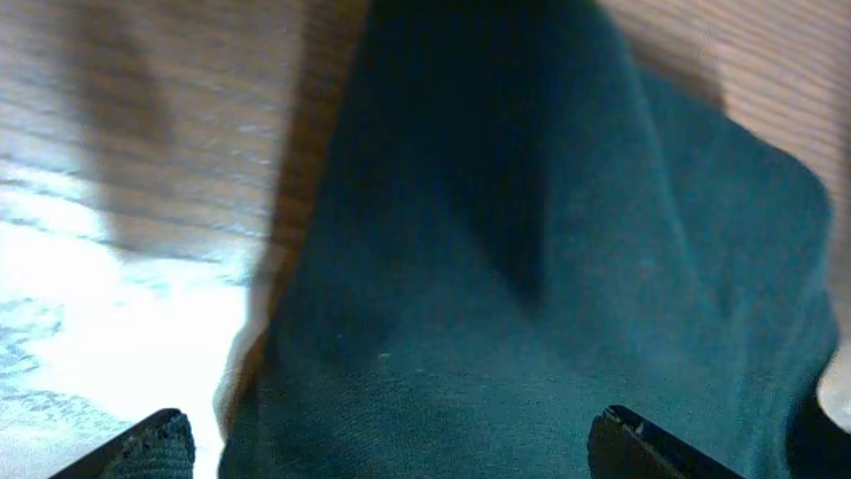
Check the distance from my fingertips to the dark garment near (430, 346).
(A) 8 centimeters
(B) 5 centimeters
(A)
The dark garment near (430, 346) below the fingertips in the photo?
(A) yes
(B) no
(B)
